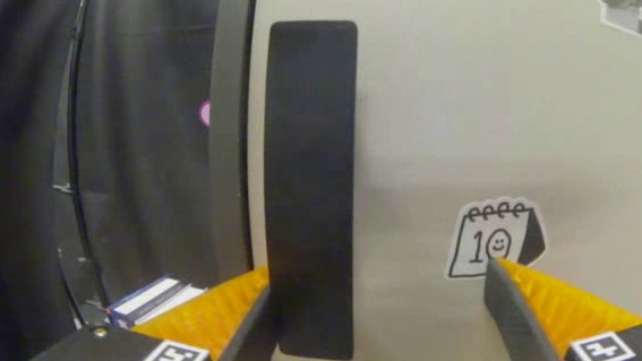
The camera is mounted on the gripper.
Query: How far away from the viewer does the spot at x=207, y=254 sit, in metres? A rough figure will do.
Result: 0.67 m
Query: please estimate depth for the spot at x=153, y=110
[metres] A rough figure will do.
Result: 0.65 m
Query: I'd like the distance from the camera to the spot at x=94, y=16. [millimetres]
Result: 638 mm
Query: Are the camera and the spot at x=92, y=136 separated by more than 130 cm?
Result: nope
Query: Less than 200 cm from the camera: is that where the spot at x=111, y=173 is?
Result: yep
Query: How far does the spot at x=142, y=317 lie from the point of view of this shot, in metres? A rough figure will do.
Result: 0.45 m
